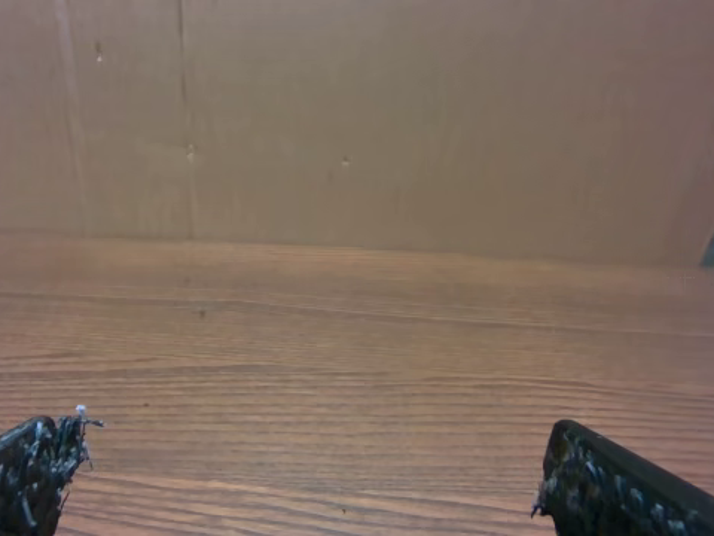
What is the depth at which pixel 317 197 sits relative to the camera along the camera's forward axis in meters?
0.611

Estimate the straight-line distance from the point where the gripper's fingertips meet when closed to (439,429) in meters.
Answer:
0.282

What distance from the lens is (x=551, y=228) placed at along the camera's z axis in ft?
2.113

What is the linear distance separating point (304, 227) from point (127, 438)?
36.4 centimetres

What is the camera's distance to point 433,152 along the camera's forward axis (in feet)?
1.955

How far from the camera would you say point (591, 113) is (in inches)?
23.10

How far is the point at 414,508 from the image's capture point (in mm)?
294

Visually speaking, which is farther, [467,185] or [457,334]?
[467,185]

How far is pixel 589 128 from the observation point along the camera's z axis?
594mm

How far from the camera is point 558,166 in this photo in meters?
0.610

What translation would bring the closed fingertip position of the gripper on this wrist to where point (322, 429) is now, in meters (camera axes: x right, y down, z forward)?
(-0.017, 0.081, 0.250)

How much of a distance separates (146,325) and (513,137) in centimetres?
46.5

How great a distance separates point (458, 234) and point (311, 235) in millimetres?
191

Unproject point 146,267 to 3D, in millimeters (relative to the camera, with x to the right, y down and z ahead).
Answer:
(-247, -1, 545)

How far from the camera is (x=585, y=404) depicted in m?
0.397

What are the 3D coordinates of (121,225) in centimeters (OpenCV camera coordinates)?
(-31.3, -5.6, 61.3)

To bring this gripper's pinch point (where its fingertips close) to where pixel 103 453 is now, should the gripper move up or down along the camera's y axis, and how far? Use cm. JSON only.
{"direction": "down", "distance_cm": 8.8}

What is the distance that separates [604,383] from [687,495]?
0.396 meters

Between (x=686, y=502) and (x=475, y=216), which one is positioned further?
(x=475, y=216)

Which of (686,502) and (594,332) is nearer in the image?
(686,502)

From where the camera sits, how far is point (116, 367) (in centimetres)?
38.3

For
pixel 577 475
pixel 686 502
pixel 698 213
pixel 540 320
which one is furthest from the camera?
pixel 698 213

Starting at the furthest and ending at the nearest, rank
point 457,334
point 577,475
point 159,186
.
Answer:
point 159,186
point 457,334
point 577,475

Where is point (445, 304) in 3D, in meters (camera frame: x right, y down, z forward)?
(0.092, 0.039, 0.522)

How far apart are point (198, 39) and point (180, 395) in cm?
39.8

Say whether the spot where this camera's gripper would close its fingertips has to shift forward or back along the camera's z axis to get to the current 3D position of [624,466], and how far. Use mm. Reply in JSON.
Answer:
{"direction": "back", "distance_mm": 17}

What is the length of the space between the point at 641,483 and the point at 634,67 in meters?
0.618
